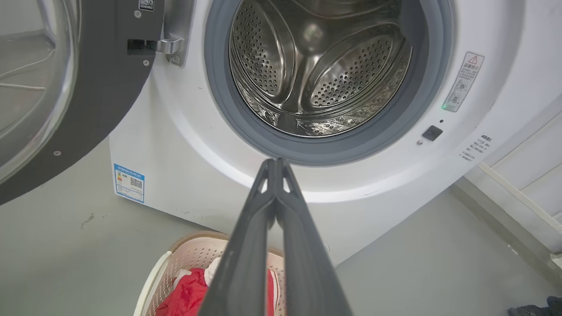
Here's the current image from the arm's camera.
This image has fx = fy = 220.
(1) Is distance camera to the spot at <128, 277> smaller than 0.7m?
Solution: yes
(2) Along the viewing direction, how far away is the gasket seen at <316, 149>, in meters? A rough figure will do.
Solution: 0.42m
(3) How far is the spot at <203, 46> from where the picture was taken, in meters? A rough figure will do.
Solution: 0.31m
(4) Which one is more in the foreground, the spot at <489, 173> or the clothes seen at <184, 296>?
Solution: the clothes seen at <184, 296>
(5) What is the depth value of the spot at <416, 109>, in meters? A rough figure will do.
Solution: 0.32m
